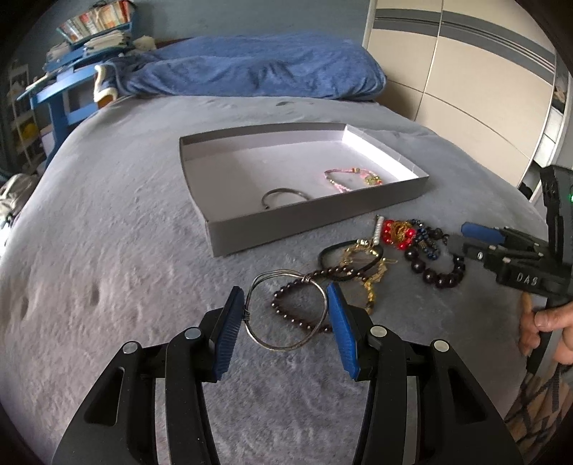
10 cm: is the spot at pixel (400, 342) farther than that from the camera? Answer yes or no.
no
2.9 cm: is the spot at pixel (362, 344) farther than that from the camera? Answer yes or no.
yes
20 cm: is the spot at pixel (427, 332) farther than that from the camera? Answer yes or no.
no
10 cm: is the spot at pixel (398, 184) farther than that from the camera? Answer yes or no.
yes
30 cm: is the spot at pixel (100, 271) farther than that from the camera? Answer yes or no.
no
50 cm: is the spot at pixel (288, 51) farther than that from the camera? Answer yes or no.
yes
